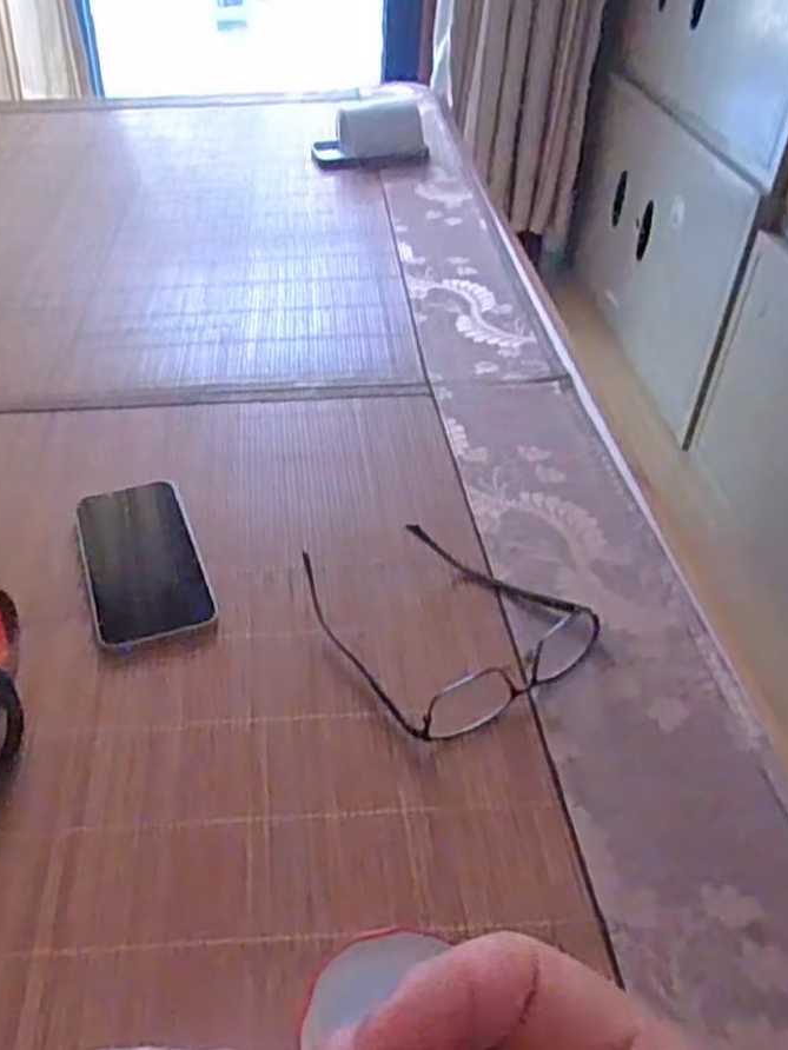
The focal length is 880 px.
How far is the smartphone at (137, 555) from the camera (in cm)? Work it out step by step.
Edge pixels: (121, 489), (160, 640)
Physical span parallel to the image plane ≈ 10.2 cm
Span in pixels = sqrt((160 - 121)^2 + (640 - 489)^2) = 156 px
Distance from the camera = focal length * physical span / span in pixels = 880 * 10.2 / 156 = 57.5 cm
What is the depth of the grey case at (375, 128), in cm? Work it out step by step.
Edge pixels: (335, 128), (423, 128)
Physical span parallel to the image plane ≈ 11.6 cm
Span in pixels = 423 - 335 = 88 px
Distance from the camera = focal length * physical span / span in pixels = 880 * 11.6 / 88 = 116.0 cm
